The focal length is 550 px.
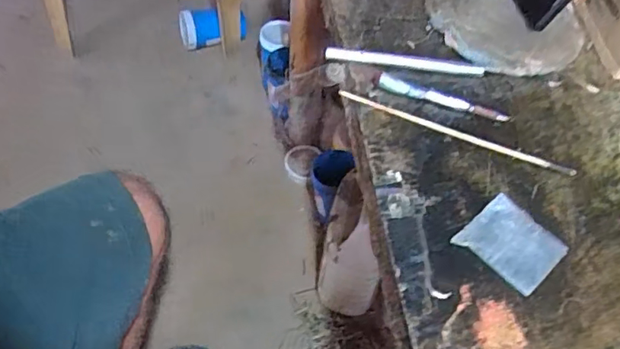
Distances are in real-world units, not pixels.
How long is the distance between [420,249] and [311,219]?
0.648m

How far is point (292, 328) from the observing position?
3.070ft

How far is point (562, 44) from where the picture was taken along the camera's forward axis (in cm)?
60.2

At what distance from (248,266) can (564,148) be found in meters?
0.633

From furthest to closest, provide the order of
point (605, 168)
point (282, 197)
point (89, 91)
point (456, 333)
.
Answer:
point (89, 91), point (282, 197), point (605, 168), point (456, 333)

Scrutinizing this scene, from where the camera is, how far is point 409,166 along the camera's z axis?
0.493 m

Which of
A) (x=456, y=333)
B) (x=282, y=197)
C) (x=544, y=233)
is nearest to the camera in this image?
(x=456, y=333)

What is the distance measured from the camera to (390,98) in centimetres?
54.0

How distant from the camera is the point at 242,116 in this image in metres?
1.194

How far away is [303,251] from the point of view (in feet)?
3.369

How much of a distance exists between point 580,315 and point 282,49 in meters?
0.839

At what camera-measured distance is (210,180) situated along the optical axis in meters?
1.129

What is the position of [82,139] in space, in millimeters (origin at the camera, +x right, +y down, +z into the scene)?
(-479, -75, 1168)

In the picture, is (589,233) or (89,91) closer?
(589,233)

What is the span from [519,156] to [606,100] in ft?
0.451

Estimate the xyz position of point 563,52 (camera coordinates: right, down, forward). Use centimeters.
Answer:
(27.2, -13.1, 59.6)

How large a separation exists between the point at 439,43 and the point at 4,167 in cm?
93.2

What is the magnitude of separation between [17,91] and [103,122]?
0.235 meters

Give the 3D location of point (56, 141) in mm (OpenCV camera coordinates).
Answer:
(-533, -70, 1166)

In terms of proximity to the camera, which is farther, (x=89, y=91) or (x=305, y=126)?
(x=89, y=91)

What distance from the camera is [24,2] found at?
4.730ft

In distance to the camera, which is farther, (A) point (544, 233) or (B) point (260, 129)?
(B) point (260, 129)

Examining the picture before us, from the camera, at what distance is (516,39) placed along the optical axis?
59.0cm
